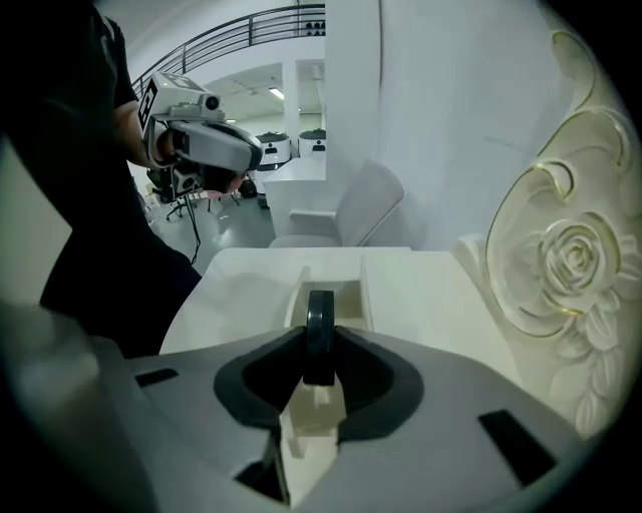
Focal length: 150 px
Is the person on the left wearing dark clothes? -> Yes, the person on the left is wearing dark clothes.
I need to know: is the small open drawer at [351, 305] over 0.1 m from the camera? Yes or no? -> yes
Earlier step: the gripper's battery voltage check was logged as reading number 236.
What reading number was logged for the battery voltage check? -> The battery voltage check was logged as reading number 236.
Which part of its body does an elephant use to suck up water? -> An elephant uses its trunk to suck up water.
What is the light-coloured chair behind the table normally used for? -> It is normally used for sitting on.
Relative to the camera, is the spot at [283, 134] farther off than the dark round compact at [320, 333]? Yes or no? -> yes
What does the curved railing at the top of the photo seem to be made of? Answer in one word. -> Metal
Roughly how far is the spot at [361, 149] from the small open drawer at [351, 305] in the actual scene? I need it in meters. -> approx. 0.751 m
